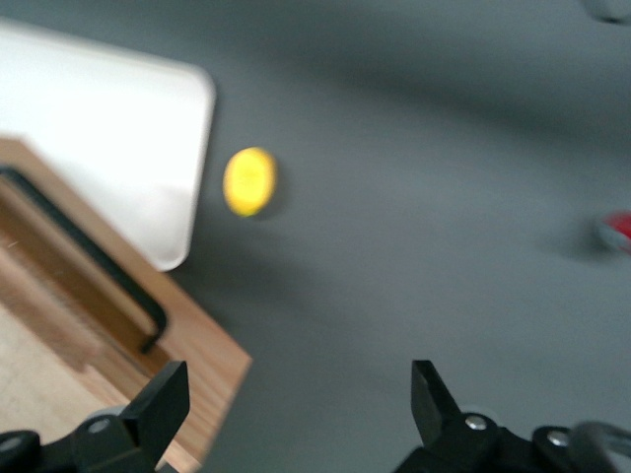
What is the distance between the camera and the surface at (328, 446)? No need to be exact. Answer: About 0.58 metres.
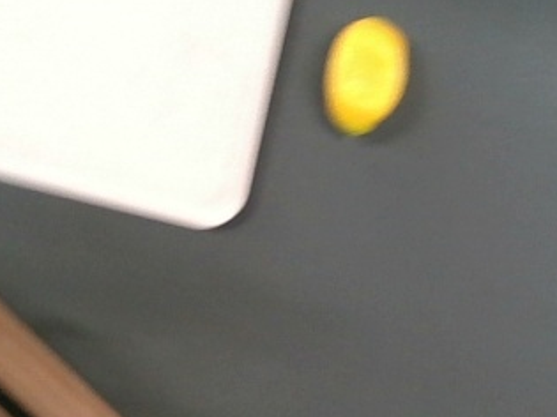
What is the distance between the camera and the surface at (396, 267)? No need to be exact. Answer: About 0.56 metres.
